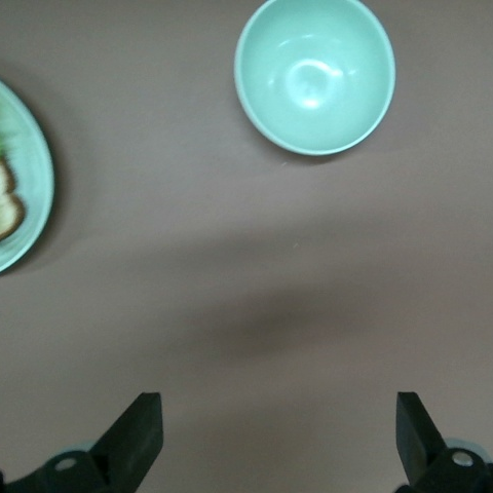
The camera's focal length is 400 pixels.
(1) Question for the scene: gripper goes 30 centimetres ahead in its facing direction — is the blue plate at pixel (x=4, y=110) still beyond it?
Solution: no
(2) If I want the fingers aimed exactly at the blue plate at pixel (x=4, y=110), how do I shift them without going forward? Roughly is fine.
Solution: left: 25 centimetres, up: 17 centimetres
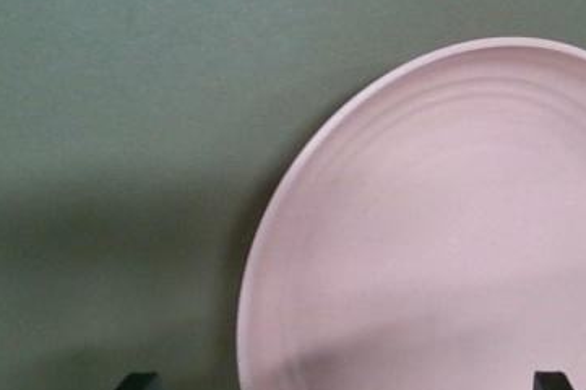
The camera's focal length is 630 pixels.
(3) Question for the scene: gripper goes 6.6 centimetres ahead in its facing direction — is the pink plate at pixel (x=492, y=221) still beyond it?
Solution: yes
(4) If I want the fingers aimed exactly at the pink plate at pixel (x=492, y=221), how do I shift them without going forward? Roughly is fine.
Solution: right: 5 centimetres, up: 3 centimetres
